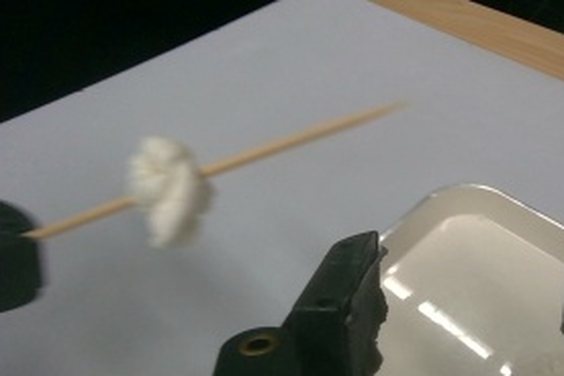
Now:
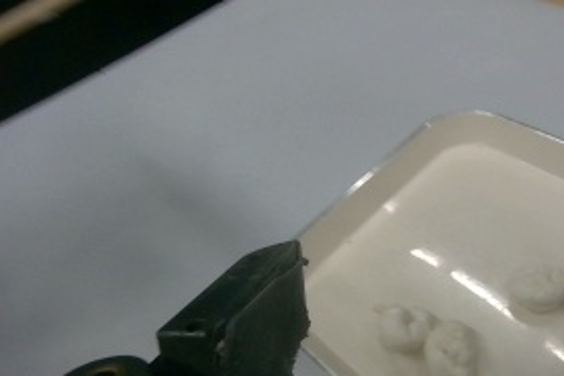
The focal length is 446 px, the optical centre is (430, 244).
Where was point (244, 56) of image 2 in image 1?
[237, 90]
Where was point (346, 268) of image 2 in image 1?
hidden
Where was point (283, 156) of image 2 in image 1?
[280, 208]
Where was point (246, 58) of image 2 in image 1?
[239, 92]
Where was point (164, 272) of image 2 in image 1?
[152, 329]
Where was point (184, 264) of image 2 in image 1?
[174, 321]
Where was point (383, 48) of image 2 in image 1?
[383, 99]
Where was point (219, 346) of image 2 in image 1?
on the gripper
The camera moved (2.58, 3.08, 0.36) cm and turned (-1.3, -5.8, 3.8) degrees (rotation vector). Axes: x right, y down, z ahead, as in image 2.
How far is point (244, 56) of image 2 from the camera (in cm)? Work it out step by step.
Match in image 1: (237, 90)
Lens distortion: small
Without the rotation = (237, 90) rotated by (1.3, 5.8, -3.8) degrees = (278, 96)
Shift in y = 96 - 56 = 40 px
Pixels from centre = 96 - 244 = -148 px
Depth = (focal length * move down - pixels from centre * move ahead) / shift = (446 * 3.08 - (-148) * 0.36) / 40 = (1373.68 - (-53.28)) / 40 = 1426.96 / 40 = 35.7 cm
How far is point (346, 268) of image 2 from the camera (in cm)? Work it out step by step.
Match in image 1: hidden, so can't triangulate
Depth ≈ 21.1 cm
